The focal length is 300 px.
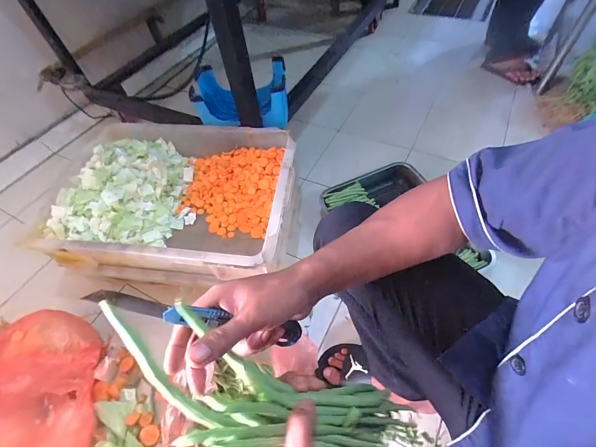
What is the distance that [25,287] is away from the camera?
0.876 metres

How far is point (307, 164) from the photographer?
4.252 ft

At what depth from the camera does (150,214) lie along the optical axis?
0.845 metres

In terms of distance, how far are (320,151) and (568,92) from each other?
38.43 inches

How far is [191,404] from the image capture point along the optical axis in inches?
9.57

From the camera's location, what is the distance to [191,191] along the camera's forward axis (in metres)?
0.929

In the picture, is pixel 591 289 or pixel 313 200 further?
pixel 313 200

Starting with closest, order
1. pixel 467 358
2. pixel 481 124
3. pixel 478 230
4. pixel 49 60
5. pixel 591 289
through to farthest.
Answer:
pixel 591 289
pixel 478 230
pixel 467 358
pixel 49 60
pixel 481 124

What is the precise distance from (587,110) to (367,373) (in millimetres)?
1251

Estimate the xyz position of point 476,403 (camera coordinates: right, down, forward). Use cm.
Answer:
(23.5, 23.7, 39.4)

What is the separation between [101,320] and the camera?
2.666 feet

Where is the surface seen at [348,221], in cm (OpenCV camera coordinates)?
(7.8, -0.3, 45.8)

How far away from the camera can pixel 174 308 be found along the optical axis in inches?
10.50

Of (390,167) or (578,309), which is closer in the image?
(578,309)

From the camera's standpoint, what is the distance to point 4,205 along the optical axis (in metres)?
1.144

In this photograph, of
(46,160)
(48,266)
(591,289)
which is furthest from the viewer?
(46,160)

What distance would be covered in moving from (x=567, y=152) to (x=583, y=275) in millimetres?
108

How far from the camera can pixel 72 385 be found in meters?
0.646

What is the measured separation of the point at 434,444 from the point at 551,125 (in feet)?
4.040

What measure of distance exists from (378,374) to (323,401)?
372 mm

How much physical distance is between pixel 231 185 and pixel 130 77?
1490mm

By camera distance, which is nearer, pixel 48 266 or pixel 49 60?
pixel 48 266

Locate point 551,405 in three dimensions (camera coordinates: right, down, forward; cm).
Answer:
(19.8, 14.2, 23.3)
